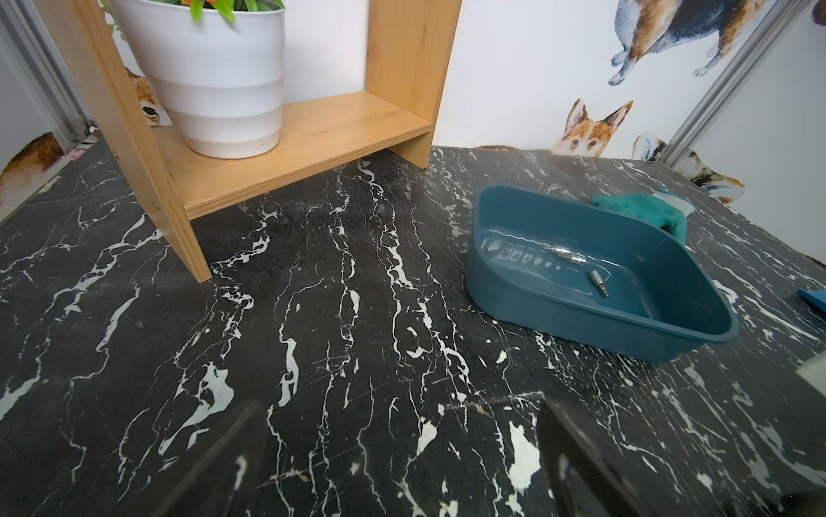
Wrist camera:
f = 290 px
**How far must I translate sideways so my jaws align with the teal storage box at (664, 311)?
1: left: 11.5 in
2: right: 11.5 in**
2

**Depth estimate for the teal storage box, please.
1: 27.4 in
2: 12.8 in
3: 6.0 in**
2

